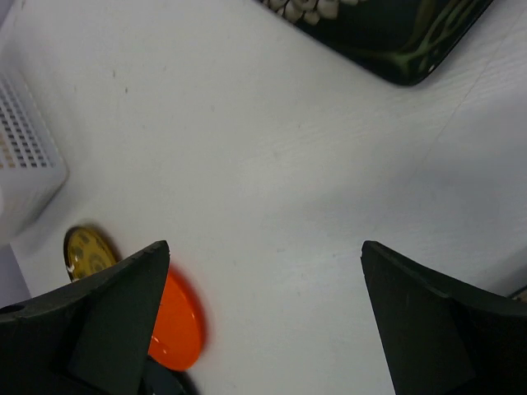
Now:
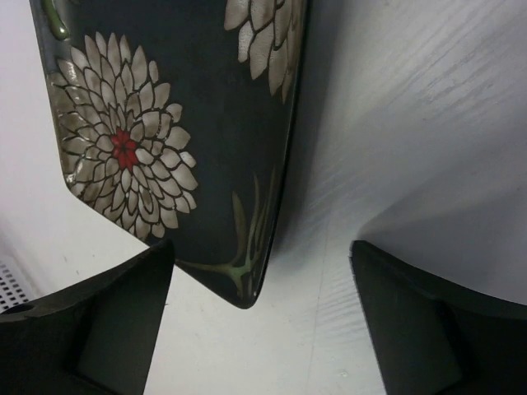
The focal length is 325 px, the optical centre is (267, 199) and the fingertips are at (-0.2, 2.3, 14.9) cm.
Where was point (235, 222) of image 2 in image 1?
[421, 12]
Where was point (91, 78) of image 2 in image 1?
out of view
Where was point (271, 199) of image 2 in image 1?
out of view
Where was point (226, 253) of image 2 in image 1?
[395, 41]
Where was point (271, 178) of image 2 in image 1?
out of view
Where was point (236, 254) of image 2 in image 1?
[407, 42]
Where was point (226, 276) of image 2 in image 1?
[389, 62]
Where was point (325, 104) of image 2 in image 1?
out of view
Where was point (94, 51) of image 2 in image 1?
out of view
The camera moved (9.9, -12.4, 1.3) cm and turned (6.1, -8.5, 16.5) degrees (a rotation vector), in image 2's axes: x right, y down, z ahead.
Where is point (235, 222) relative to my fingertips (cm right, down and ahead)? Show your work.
In image 1: (421, 12)
Lens distortion: small
With the camera's turn undone = (421, 12) rotated by (-6.1, 8.5, -16.5) degrees = (415, 2)
Disparity in y = 2 - 222 = -220 px
Pixels from centre = 2 - 199 = -197 px
Depth = (focal length * move down - pixels from centre * move ahead) / disparity = (325 * (-12.4) - (-197) * 1.3) / (-220) = (-4030 - (-256.1)) / (-220) = -3773.9 / (-220) = 17.2 cm
Right of the camera = (x - centre x) * depth / focal length = (235 - 267) * 17.2 / 325 = -1.7 cm
Down from the camera = (y - centre y) * depth / focal length = (222 - 199) * 17.2 / 325 = 1.2 cm
Offset = (right, down, depth) - fingertips = (-1.7, 1.2, 17.2) - (-0.2, 2.3, 14.9) = (-1.5, -1.1, 2.3) cm
Between the fingers? no
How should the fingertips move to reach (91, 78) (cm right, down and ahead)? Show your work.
In image 1: out of view, so can't triangulate
Estimated depth ≈ 20.3 cm
Right of the camera ≈ -11.1 cm
Down from the camera ≈ -7.7 cm
Offset = (right, down, depth) - fingertips = (-11.1, -7.7, 20.3) - (-0.2, 2.3, 14.9) = (-10.9, -10.0, 5.4) cm
Between the fingers? no
